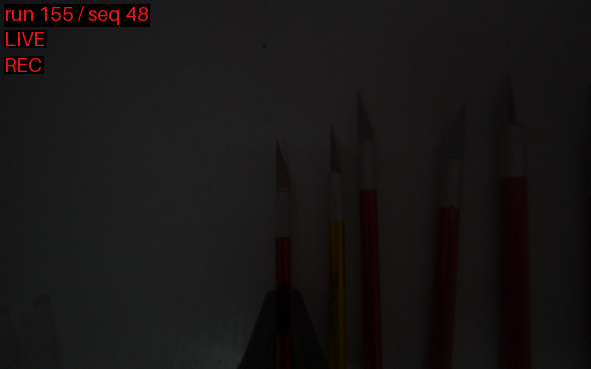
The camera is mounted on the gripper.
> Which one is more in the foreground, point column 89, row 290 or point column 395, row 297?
point column 395, row 297
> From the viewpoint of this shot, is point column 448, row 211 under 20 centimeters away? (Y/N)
Y
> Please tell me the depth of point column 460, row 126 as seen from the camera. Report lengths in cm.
about 9.3 centimeters
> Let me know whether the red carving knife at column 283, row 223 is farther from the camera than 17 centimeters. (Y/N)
N
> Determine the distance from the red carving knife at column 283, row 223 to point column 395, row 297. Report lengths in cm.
about 6.0 centimeters
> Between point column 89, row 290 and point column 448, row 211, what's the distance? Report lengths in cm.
about 19.3 centimeters
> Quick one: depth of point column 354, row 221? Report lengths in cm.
about 10.0 centimeters
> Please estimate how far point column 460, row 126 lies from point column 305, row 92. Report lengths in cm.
about 7.3 centimeters
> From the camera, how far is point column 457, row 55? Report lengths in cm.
about 9.8 centimeters
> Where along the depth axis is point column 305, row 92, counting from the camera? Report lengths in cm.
about 10.9 centimeters
